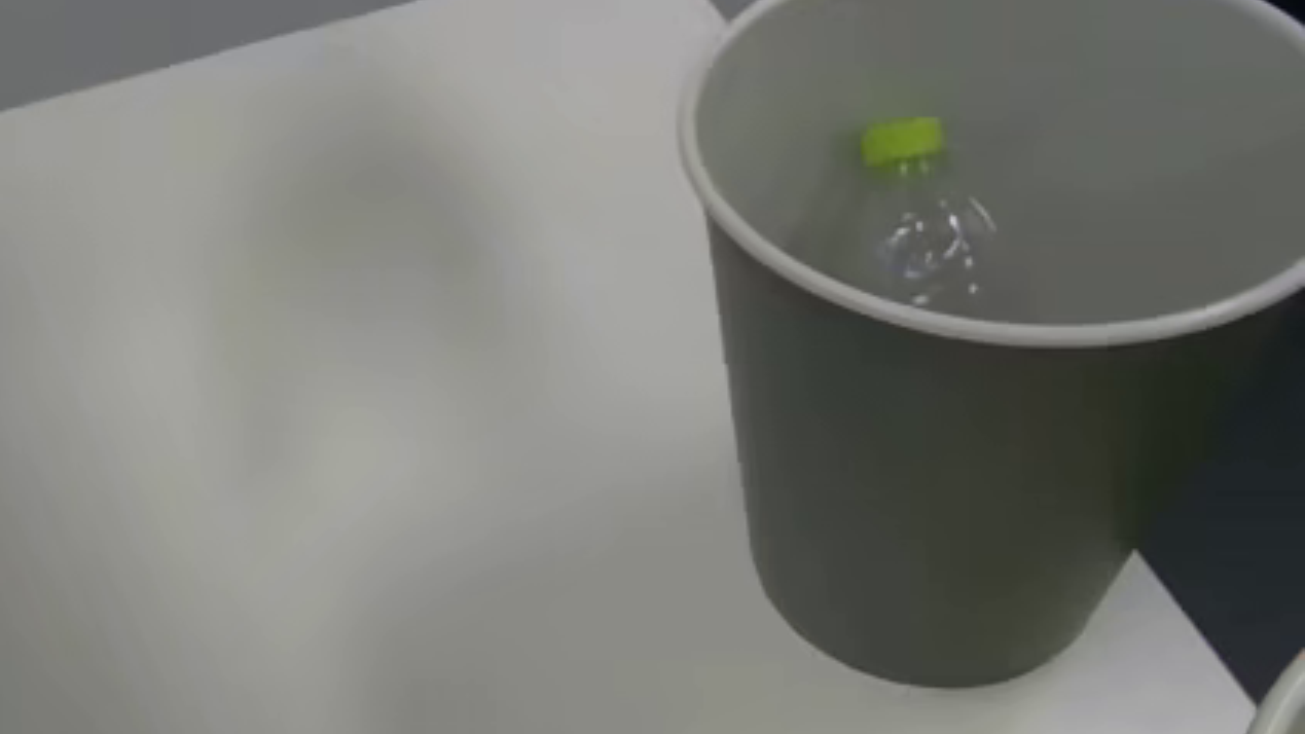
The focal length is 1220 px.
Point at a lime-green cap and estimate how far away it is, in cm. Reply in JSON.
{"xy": [902, 140], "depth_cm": 47.0}
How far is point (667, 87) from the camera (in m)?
0.814
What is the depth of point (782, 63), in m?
0.448
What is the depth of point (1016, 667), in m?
0.500
